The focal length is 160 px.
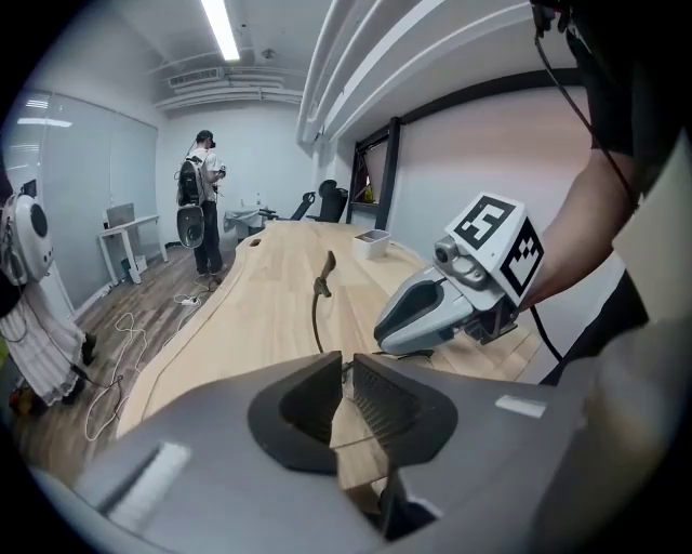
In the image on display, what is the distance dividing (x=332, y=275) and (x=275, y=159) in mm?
3410

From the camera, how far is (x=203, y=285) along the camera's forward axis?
1.661 m

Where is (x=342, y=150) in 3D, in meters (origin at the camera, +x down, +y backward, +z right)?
(-1.797, -2.050, -0.050)

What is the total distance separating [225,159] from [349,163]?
2.390 metres

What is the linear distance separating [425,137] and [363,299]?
1.461 meters

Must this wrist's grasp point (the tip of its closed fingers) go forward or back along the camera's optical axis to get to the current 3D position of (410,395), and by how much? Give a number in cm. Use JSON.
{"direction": "back", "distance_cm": 5.7}

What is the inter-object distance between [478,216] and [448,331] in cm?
11.5

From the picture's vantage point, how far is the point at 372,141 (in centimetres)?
164.7

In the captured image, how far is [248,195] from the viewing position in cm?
271.5

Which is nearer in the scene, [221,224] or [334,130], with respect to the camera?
[334,130]

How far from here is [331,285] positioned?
37.7 cm

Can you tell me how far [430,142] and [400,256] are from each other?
108.1 centimetres

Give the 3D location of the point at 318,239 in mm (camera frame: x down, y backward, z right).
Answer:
(-164, -763, -130)

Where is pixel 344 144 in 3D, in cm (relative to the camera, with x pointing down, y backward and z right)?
(-189.3, -201.4, -1.9)

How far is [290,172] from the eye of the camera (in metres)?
2.840

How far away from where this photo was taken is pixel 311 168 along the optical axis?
2852 mm

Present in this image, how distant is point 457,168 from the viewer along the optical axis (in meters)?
0.817

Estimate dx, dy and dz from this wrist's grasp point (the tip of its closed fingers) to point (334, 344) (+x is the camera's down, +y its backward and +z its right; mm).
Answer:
(47, -111, -24)

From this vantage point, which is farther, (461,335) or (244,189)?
(244,189)

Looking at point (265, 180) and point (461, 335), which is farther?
point (265, 180)

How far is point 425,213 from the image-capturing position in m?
1.143

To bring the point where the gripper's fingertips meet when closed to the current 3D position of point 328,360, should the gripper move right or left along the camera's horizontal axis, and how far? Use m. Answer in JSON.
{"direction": "left", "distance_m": 0.019}

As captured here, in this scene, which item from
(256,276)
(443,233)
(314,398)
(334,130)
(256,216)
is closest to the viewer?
(314,398)

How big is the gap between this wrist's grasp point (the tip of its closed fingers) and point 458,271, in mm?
122

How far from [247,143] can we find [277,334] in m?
3.756

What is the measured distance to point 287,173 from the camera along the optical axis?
2.823m

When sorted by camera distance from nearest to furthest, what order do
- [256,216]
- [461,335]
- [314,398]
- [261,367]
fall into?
1. [314,398]
2. [261,367]
3. [461,335]
4. [256,216]
